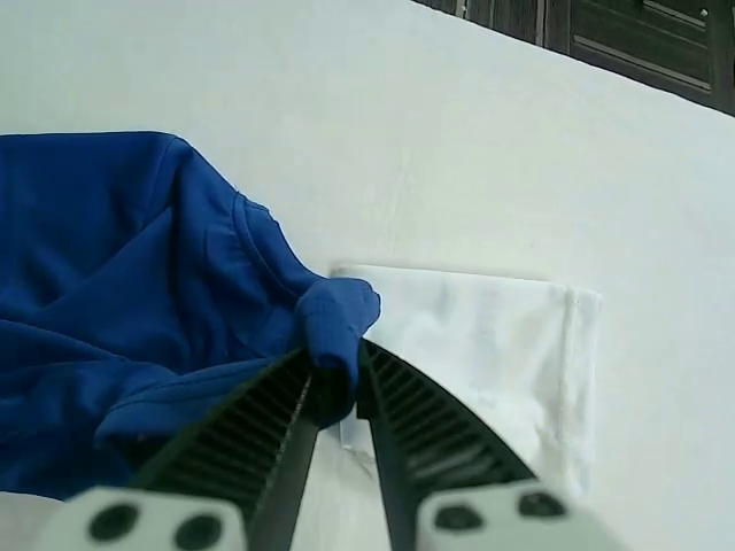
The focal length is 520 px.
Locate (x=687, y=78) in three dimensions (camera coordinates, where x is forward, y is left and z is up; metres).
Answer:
(1.469, -0.874, 0.559)

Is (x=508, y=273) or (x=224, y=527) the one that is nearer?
(x=224, y=527)

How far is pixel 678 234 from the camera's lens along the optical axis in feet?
1.310

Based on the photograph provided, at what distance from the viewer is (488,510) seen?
2.95 inches

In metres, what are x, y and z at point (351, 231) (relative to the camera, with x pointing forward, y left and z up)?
(0.329, 0.017, 0.028)

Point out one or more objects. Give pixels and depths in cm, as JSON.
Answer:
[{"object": "folded white shirt", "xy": [482, 333], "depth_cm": 31.5}, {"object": "blue shirt", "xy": [116, 264], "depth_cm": 27.2}]

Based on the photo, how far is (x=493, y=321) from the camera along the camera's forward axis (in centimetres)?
31.8

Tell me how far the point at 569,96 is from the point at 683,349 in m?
0.208

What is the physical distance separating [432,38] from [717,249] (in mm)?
274

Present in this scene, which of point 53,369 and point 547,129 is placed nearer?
point 53,369

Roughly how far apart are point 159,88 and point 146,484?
0.978ft

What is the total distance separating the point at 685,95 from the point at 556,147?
1342 millimetres

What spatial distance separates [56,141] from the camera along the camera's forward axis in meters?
0.286

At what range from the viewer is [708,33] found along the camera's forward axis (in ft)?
5.062

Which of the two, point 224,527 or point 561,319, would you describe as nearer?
point 224,527

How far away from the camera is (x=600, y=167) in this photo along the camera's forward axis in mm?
397

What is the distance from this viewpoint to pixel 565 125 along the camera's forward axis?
1.310 feet

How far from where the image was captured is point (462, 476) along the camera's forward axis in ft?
0.280
